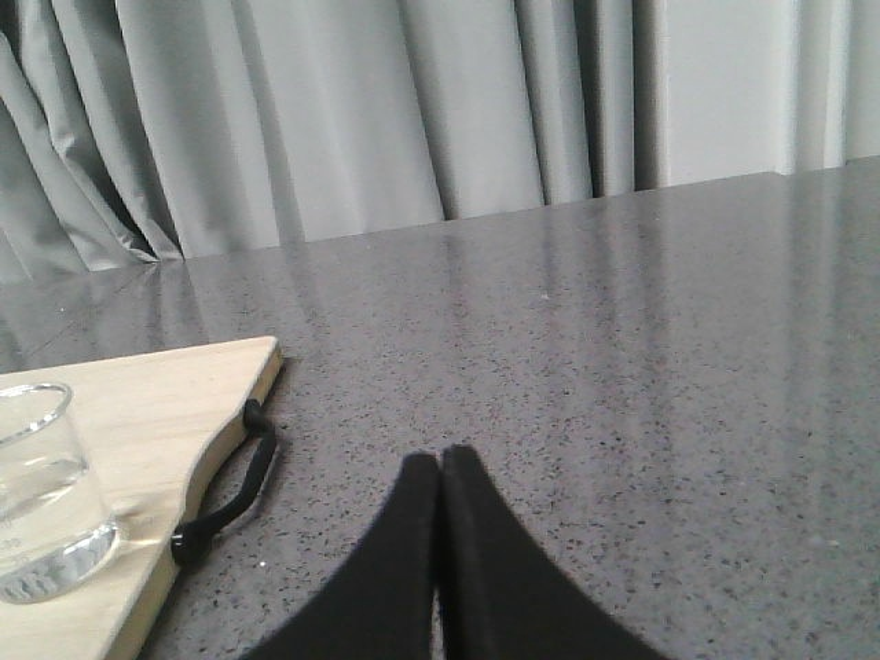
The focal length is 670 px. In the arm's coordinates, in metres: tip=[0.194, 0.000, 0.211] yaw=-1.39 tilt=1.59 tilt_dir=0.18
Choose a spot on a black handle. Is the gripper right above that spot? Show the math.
Black handle: at (190, 539)
Spot straight below the gripper: below the picture
Offset right in the picture ≈ -0.112 m
Offset up in the picture ≈ 0.117 m
Picture right, in the arm's axes = (cos(yaw), sin(yaw)) = (cos(-1.39), sin(-1.39)) = (0.180, -0.984)
Picture up, in the arm's axes = (-sin(yaw), cos(yaw)) = (0.984, 0.180)
Move = offset right · picture right + offset up · picture up = -0.112 · (0.180, -0.984) + 0.117 · (0.984, 0.180) = (0.095, 0.131) m
Goal = tip + move = (0.194, 0.000) + (0.095, 0.131) = (0.289, 0.131) m
Length of the move = √(0.095² + 0.131²) = 0.162 m
Lined up (within 0.02 m)? 0.162 ≥ 0.02, so no
